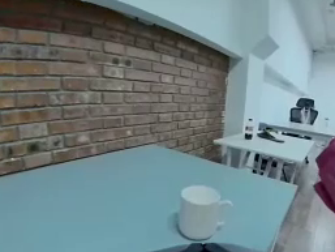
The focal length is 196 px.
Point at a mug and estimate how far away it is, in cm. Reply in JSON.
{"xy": [199, 212], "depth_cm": 36.7}
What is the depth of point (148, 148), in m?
1.040
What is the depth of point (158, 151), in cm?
98.2
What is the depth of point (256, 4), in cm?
140.9
